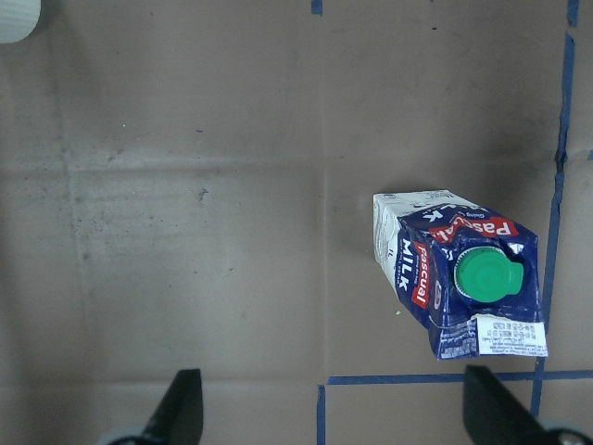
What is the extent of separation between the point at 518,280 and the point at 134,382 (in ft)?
1.335

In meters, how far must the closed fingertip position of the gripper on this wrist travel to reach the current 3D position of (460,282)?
0.125

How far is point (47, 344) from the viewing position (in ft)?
1.526

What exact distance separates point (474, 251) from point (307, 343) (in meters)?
0.258

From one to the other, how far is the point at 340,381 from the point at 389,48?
34.7 centimetres

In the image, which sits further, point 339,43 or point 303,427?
point 303,427

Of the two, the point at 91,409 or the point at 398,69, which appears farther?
the point at 91,409

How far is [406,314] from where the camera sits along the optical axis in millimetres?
457

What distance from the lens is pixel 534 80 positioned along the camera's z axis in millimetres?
408

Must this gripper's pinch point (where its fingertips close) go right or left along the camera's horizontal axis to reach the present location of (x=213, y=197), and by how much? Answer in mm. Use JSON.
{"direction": "left", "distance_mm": 97}

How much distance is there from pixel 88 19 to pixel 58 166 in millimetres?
142

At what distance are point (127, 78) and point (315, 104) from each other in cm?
18.1

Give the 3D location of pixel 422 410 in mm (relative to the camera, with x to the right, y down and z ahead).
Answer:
(139, 208, 480)

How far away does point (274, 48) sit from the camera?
40.3cm

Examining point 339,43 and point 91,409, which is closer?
point 339,43

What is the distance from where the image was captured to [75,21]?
39.8cm

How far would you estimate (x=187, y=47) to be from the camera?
15.87 inches

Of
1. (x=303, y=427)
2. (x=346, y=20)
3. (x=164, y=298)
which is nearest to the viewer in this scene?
(x=346, y=20)

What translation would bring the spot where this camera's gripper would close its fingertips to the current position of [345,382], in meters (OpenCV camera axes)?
(0.040, 0.117, 0.313)

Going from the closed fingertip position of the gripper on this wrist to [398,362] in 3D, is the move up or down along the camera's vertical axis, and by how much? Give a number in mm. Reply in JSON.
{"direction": "down", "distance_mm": 93}

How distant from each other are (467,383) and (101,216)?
0.394 m

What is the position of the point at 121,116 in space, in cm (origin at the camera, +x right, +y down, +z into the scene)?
(-17.0, -10.4, 41.6)

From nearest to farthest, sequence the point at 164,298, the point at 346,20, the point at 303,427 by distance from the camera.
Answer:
the point at 346,20 → the point at 164,298 → the point at 303,427

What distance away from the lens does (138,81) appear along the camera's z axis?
1.342 ft

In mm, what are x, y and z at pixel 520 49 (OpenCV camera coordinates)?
(209, -164, 403)

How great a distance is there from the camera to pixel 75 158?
0.425 metres

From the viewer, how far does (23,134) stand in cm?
42.0
